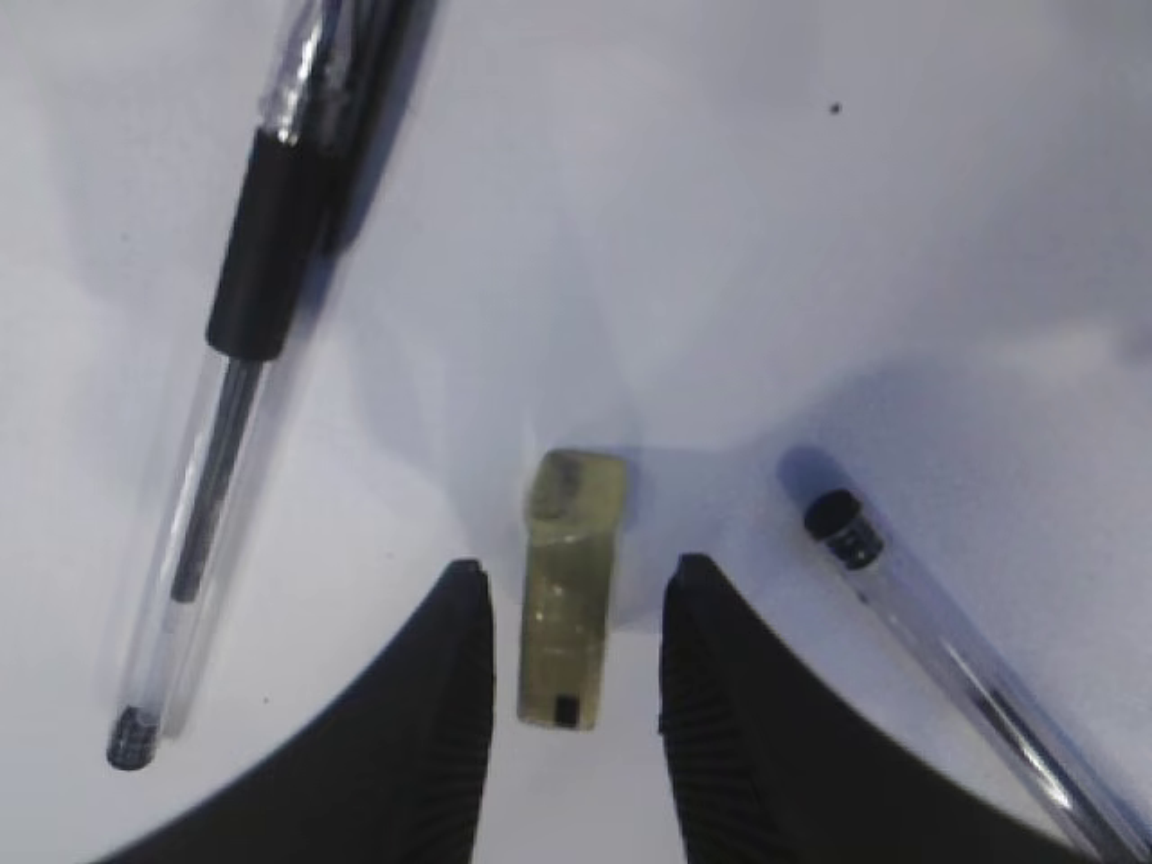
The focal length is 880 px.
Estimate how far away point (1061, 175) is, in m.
0.11
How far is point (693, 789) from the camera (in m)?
0.10
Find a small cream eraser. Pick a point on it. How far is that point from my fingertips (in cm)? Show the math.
Where the fingertips would meet: pixel (571, 583), depth ~ 12.1 cm
Small cream eraser: pixel (573, 594), depth ~ 11.5 cm
Forward = object depth - fingertip depth = 11.5 - 12.1 = -0.6 cm
Right of the fingertips ~ 0.0 cm
Down from the fingertips ~ 0.0 cm
Total distance = sqrt(forward**2 + right**2 + down**2) = sqrt((-0.6)**2 + 0.0**2 + 0.0**2) = 0.6 cm
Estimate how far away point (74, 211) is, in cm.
12.3
